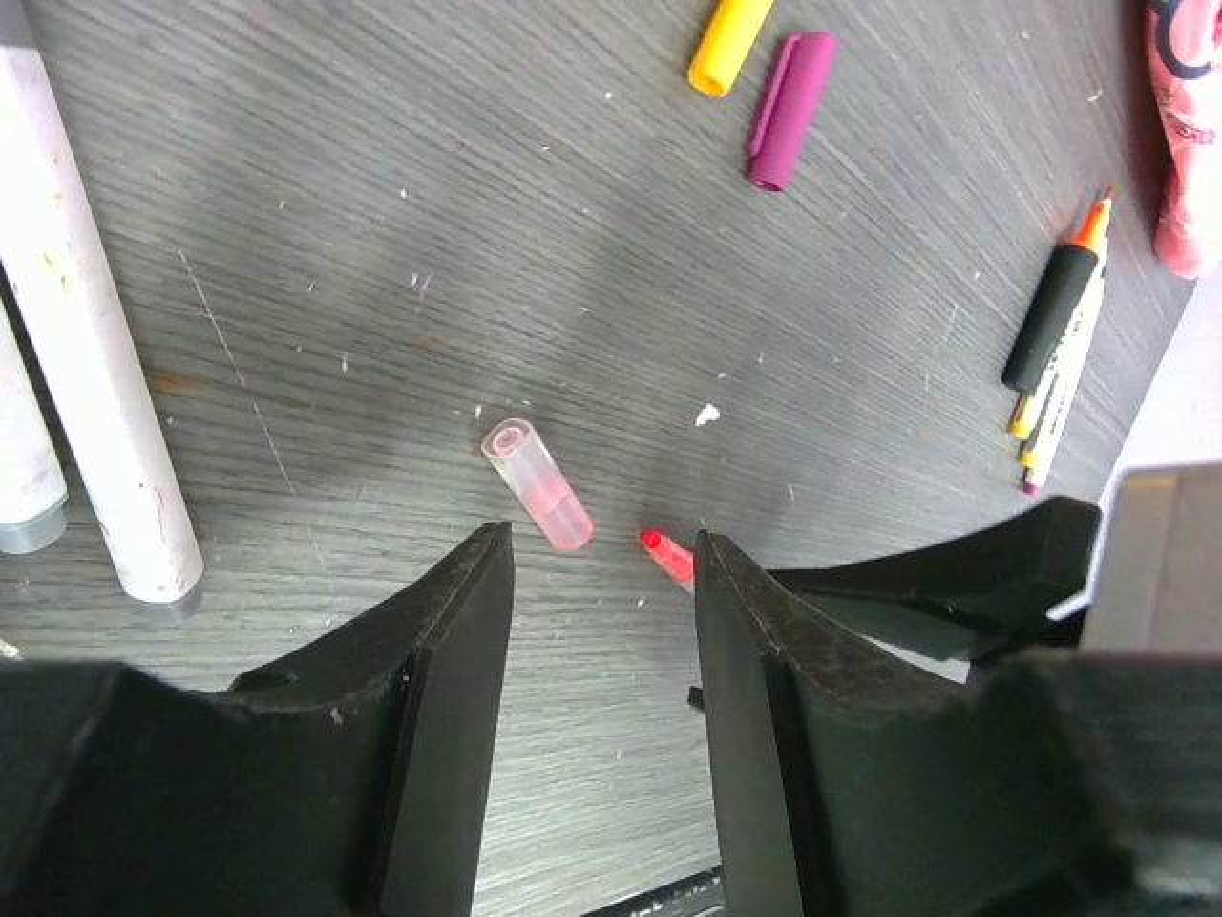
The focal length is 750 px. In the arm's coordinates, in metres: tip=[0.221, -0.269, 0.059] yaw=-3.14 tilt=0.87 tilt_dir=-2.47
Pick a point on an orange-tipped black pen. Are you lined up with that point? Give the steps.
Orange-tipped black pen: pixel (1072, 266)
Going straight down, the gripper lands at: (472, 477)
Gap right in the picture ≈ 0.330 m
Gap up in the picture ≈ 0.026 m
Picture right, in the arm's axes = (cos(yaw), sin(yaw)) = (cos(-3.14), sin(-3.14)) = (-1.000, -0.002)
Picture up, in the arm's axes = (-sin(yaw), cos(yaw)) = (0.002, -1.000)
Move = gap right * picture right + gap up * picture up = 0.330 * (-1.000, -0.002) + 0.026 * (0.002, -1.000) = (-0.330, -0.027) m
Goal = tip + move = (0.221, -0.269) + (-0.330, -0.027) = (-0.109, -0.296) m
Length of the move = sqrt((-0.330)^2 + (-0.027)^2) = 0.331 m
Lined up (within 0.02 m)? 0.331 >= 0.02, so no
